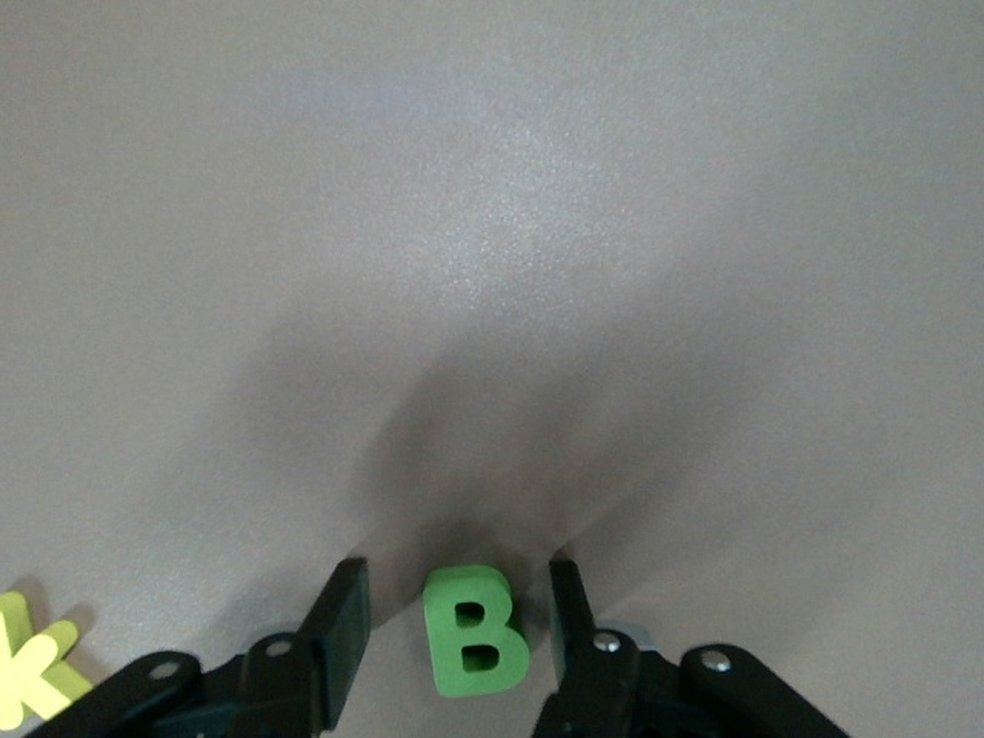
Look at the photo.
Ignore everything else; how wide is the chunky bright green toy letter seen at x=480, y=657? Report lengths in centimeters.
2.0 centimeters, roughly.
